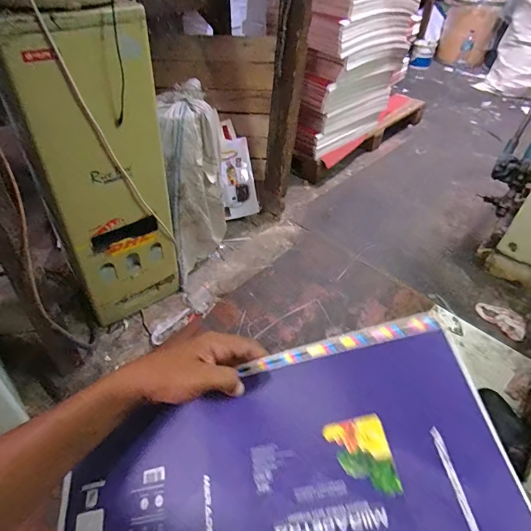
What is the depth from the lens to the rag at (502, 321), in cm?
117.8
